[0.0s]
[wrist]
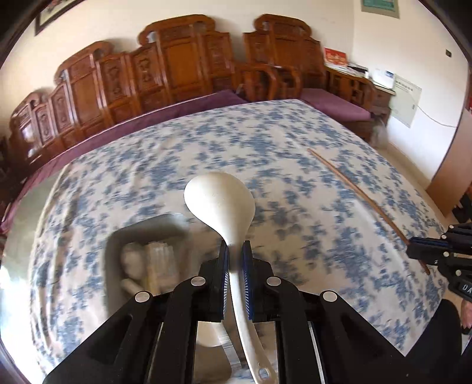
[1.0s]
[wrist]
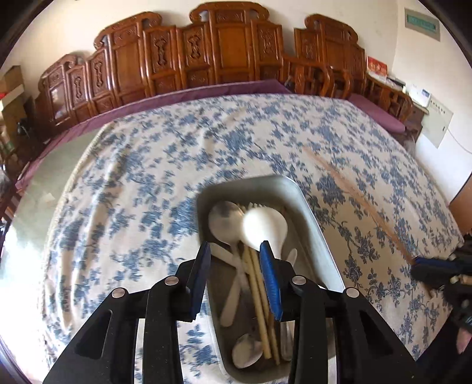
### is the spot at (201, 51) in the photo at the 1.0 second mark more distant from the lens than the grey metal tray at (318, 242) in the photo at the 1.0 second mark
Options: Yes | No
Yes

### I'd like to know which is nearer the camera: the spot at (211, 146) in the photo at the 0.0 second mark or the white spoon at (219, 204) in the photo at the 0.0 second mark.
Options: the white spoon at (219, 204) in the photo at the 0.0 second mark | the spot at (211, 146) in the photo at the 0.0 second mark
the white spoon at (219, 204) in the photo at the 0.0 second mark

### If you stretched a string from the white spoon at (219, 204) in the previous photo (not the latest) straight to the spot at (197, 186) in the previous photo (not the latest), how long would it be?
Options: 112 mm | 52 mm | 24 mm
24 mm

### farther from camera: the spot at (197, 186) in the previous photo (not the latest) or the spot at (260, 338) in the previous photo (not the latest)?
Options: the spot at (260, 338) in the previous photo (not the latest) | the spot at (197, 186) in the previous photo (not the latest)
the spot at (260, 338) in the previous photo (not the latest)

